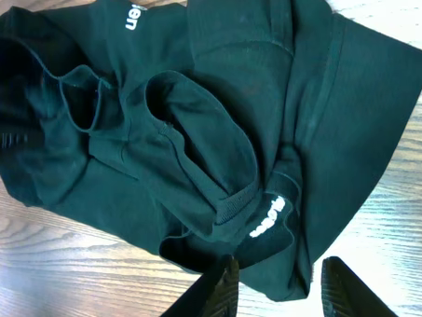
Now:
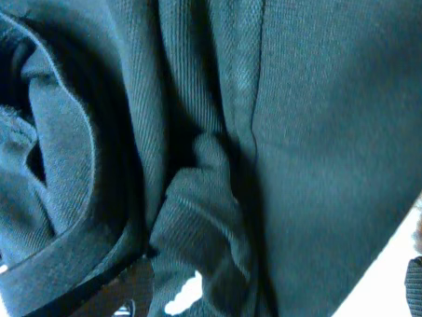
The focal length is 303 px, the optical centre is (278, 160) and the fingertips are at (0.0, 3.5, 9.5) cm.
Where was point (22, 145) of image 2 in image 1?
[163, 143]
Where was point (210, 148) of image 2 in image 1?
[291, 151]
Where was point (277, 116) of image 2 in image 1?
[324, 139]
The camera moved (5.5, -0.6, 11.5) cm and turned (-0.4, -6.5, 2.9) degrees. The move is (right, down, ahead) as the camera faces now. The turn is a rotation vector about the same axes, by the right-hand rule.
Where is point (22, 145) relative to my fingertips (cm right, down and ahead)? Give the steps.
Match in image 1: (163, 143)
Lens distortion: small
Without the rotation = (163, 143) rotated by (0.4, 6.5, -2.9) degrees = (200, 146)
Parallax in x = 200 - 22 = 178 px
Pixels from centre = 200 - 278 = -78 px
Depth = (focal length * move right - pixels from centre * move ahead) / parallax = (303 * 5.5 - (-78) * 11.5) / 178 = (1666.5 - (-897)) / 178 = 2563.5 / 178 = 14.4 cm
Right of the camera = (x - centre x) * depth / focal length = (22 - 278) * 14.4 / 303 = -12.2 cm
Down from the camera = (y - centre y) * depth / focal length = (145 - 160) * 14.4 / 303 = -0.7 cm
Offset = (right, down, depth) - fingertips = (-12.2, -0.7, 14.4) - (0.0, 3.5, 9.5) = (-12.2, -4.2, 4.9) cm
Between the fingers? no
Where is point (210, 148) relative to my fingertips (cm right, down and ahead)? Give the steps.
Match in image 1: (291, 151)
Lens distortion: small
Without the rotation = (291, 151) rotated by (0.4, 6.5, -2.9) degrees = (325, 147)
Parallax in x = 325 - 210 = 115 px
Pixels from centre = 325 - 278 = 47 px
Depth = (focal length * move right - pixels from centre * move ahead) / parallax = (303 * 5.5 - 47 * 11.5) / 115 = (1666.5 - 540.5) / 115 = 1126 / 115 = 9.8 cm
Right of the camera = (x - centre x) * depth / focal length = (210 - 278) * 9.8 / 303 = -2.2 cm
Down from the camera = (y - centre y) * depth / focal length = (148 - 160) * 9.8 / 303 = -0.4 cm
Offset = (right, down, depth) - fingertips = (-2.2, -0.4, 9.8) - (0.0, 3.5, 9.5) = (-2.2, -3.9, 0.3) cm
Between the fingers? no
